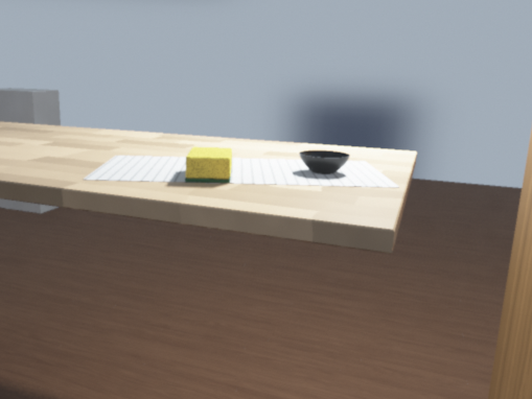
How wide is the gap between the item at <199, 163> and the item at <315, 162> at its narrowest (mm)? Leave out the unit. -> 113
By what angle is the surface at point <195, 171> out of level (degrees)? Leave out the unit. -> 88
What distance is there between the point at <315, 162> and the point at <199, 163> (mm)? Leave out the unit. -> 197
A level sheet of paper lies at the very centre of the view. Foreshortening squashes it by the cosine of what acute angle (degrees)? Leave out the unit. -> 76
